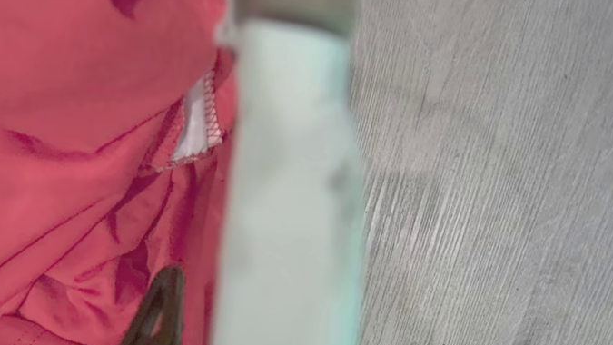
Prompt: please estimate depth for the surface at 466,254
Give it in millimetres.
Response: The camera is 428 mm from the surface at 466,254.

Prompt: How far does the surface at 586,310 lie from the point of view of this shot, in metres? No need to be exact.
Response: It's roughly 0.44 m from the lens.

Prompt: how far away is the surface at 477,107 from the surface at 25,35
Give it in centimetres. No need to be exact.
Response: It's about 39 cm.

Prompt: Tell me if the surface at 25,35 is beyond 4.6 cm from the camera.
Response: yes

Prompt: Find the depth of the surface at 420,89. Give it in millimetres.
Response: 420 mm, roughly.

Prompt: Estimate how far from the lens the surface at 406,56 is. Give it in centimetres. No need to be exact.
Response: Looks like 42 cm.

